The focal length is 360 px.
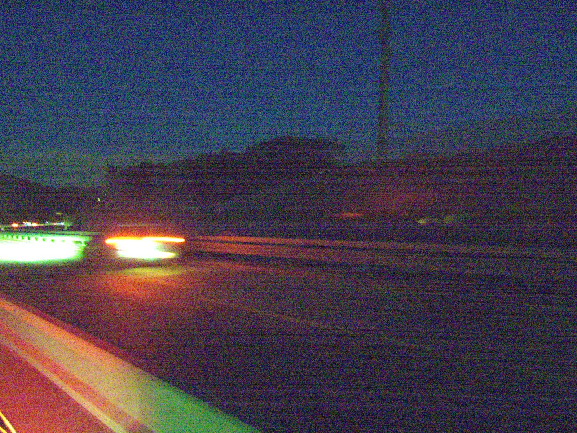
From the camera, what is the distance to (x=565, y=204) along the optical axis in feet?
192

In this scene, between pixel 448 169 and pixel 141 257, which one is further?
pixel 448 169

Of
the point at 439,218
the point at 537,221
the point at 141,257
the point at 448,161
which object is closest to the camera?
the point at 141,257

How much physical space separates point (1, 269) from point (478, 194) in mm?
72415

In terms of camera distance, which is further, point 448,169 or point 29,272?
point 448,169

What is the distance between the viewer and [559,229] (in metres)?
52.6

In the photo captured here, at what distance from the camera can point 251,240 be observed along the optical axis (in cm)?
1142

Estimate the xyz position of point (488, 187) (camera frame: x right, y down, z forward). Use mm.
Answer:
(36418, -5129, 68948)

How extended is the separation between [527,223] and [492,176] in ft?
59.4

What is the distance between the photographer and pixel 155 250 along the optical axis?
8974 millimetres

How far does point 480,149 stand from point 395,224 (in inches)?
1117

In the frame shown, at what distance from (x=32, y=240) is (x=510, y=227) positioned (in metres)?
60.8

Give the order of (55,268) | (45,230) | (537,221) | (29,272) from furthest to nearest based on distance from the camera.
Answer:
(537,221) → (45,230) → (55,268) → (29,272)

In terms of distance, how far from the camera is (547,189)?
62700 mm

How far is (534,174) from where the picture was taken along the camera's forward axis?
2648 inches

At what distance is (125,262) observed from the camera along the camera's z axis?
977cm

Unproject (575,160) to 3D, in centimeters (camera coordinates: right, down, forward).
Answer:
(4951, -953, 6624)

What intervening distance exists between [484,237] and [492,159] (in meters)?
26.4

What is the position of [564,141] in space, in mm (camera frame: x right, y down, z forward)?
(51495, -13604, 71434)

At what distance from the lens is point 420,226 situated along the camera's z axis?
6466 cm

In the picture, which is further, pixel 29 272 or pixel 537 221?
pixel 537 221

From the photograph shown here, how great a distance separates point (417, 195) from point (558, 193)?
22368 mm

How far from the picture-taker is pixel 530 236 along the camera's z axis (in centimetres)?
5360
